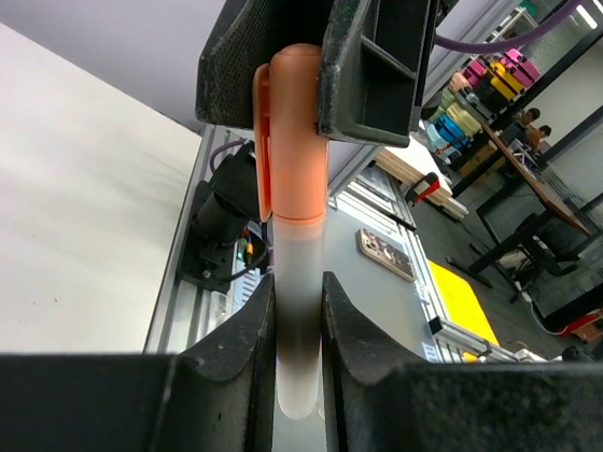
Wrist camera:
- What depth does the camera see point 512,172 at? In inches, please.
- Its depth is about 170.6 in.
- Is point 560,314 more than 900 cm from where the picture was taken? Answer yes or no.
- no
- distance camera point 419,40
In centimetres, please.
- The camera is 14.0 cm from point 419,40.
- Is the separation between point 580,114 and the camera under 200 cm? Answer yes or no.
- no
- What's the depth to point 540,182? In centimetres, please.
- Maybe 371.4 cm.
